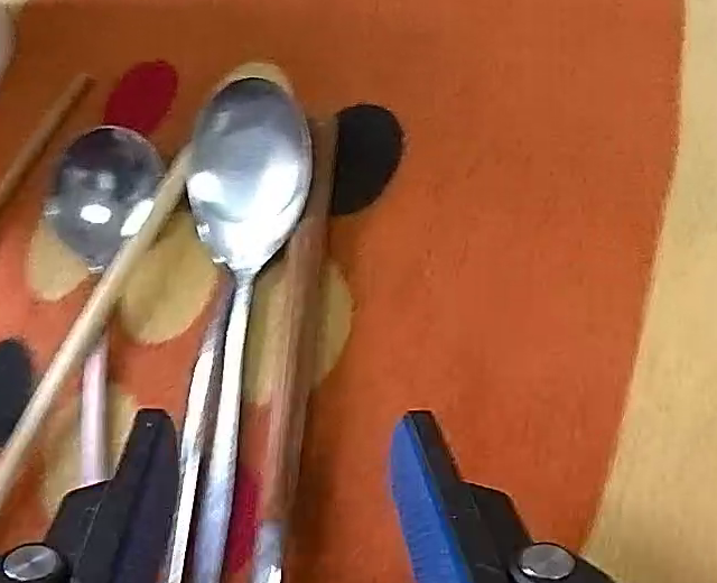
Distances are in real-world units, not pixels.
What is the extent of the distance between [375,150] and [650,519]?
0.405ft

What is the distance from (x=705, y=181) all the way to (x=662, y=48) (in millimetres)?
47

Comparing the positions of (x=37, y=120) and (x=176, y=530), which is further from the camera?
(x=37, y=120)

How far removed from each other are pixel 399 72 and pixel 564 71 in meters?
0.05

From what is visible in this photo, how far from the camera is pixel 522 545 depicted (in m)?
0.09

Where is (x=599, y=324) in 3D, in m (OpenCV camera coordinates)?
(0.061, 0.009, 0.166)

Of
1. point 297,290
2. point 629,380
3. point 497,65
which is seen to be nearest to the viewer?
point 629,380

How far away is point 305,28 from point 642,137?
0.375ft

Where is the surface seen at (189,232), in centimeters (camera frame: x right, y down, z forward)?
(-4.9, -1.7, 19.5)

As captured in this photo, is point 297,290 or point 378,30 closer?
point 297,290

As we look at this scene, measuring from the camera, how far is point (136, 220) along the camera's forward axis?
18.9cm

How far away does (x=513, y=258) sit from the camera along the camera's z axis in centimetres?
17.6

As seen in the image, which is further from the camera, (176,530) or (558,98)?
(558,98)

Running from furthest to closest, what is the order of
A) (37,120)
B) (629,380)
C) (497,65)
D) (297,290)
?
(37,120), (497,65), (297,290), (629,380)

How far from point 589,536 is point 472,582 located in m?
0.08

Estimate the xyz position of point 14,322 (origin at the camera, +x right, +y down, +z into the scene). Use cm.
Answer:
(-10.6, 1.1, 19.5)

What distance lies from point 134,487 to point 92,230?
11.5 centimetres

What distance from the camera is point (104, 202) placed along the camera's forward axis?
0.18m

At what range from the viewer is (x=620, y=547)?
144 mm

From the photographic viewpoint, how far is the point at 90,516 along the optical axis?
84 millimetres

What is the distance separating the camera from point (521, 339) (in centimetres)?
16.8

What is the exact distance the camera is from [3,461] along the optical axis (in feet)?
0.56

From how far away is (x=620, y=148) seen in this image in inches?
7.17
